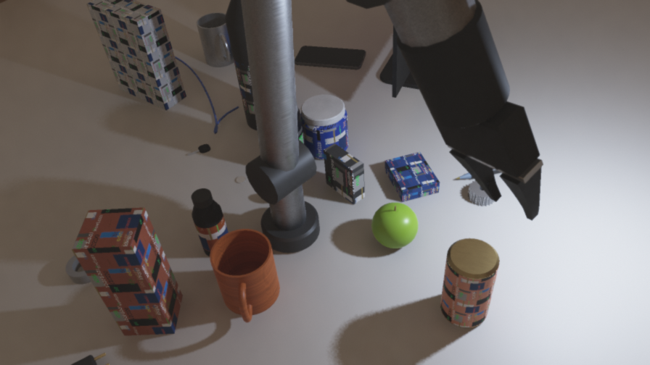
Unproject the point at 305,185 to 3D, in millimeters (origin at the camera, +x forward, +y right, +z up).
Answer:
(999, -35, -5)

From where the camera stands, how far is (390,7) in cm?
35.8

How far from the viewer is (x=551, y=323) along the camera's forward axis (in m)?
0.77

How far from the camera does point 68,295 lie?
2.815ft

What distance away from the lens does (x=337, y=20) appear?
143.1cm

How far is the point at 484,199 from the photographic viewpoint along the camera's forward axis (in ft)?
3.03

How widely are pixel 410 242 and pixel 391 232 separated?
65 millimetres

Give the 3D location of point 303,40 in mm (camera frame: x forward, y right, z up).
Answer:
(1368, -53, 351)

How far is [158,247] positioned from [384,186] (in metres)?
0.41

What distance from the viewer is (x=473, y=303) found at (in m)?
0.72

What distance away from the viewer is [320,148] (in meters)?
1.02

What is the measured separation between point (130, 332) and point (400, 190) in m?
0.48

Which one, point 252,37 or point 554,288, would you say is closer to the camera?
point 252,37

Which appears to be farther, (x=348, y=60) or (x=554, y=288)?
(x=348, y=60)

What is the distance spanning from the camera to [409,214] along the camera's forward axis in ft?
2.78

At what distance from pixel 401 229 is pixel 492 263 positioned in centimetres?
17.1
